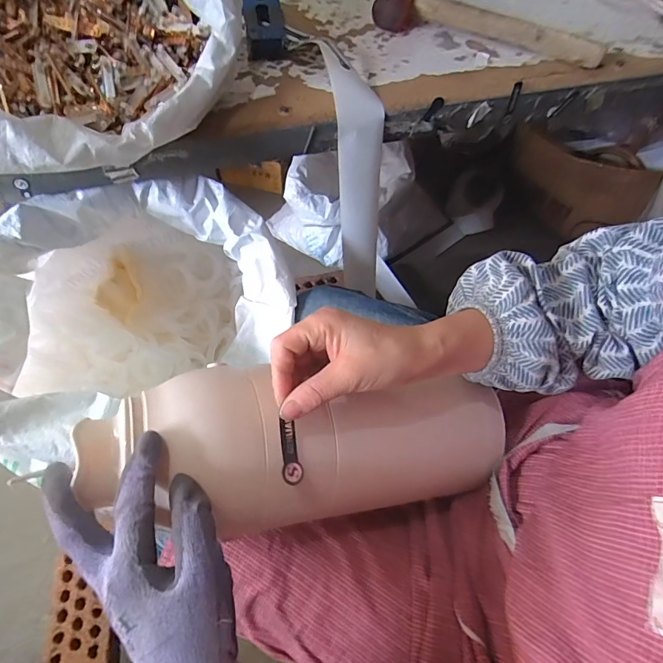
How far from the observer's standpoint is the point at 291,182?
3.503 feet

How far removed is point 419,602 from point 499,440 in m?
0.156

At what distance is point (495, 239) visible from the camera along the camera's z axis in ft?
4.327

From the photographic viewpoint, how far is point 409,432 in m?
0.348

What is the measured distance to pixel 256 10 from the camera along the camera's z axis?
0.577m

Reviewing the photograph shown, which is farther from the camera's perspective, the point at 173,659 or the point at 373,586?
the point at 373,586

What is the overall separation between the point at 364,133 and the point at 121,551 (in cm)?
47.0

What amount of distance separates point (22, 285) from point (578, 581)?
571mm

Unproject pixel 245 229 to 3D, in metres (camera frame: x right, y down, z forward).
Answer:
(-0.111, -0.131, 0.528)

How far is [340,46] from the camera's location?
1.775 ft

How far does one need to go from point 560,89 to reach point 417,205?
2.413ft

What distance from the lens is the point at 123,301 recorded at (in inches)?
23.20

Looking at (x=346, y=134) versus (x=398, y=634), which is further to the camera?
(x=346, y=134)

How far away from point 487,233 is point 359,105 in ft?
3.114

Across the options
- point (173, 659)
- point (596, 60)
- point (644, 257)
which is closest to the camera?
point (173, 659)

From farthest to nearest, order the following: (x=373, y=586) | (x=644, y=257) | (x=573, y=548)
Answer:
(x=373, y=586), (x=644, y=257), (x=573, y=548)

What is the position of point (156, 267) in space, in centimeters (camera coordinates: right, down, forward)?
(-26.0, -9.6, 60.7)

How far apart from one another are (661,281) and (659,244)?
0.049m

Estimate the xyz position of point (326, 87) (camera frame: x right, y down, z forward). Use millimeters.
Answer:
(-7, -293, 499)

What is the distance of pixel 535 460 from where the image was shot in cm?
37.5

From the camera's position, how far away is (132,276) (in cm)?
59.7

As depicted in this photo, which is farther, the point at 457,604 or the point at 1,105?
the point at 1,105

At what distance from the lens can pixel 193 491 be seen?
25.2cm
